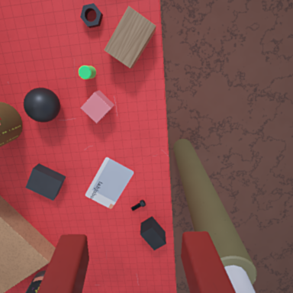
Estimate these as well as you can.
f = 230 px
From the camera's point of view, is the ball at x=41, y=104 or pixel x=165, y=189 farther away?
pixel x=165, y=189
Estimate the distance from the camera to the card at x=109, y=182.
about 15.6 inches
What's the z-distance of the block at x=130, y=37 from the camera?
about 11.4 inches
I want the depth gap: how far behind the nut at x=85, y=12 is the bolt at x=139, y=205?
about 3.7 inches
